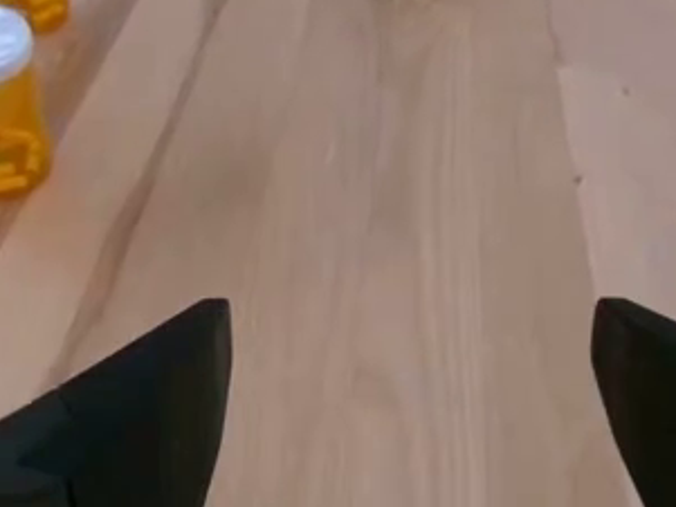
[request] Does the gap between the lens and the surface at (472,187) exceed 200 millimeters? (Y/N)
[reply] Y
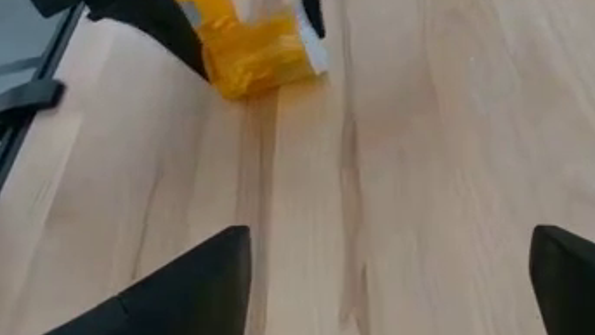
[request] Does the gap between the lens and the surface at (266,262) exceed 100 millimeters? (Y/N)
[reply] Y
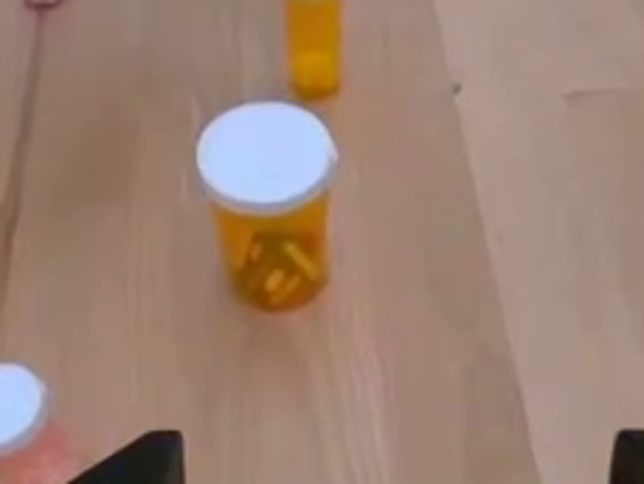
[request] Does the gap between the lens and the surface at (181,122) exceed 950 millimeters? (Y/N)
[reply] N
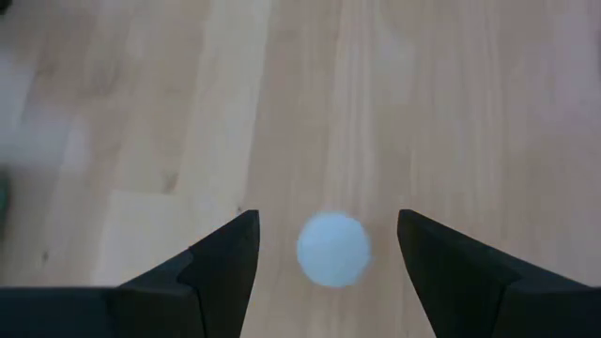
[request] Does the gap between the lens and the surface at (97,37) exceed 540 millimeters? (Y/N)
[reply] N
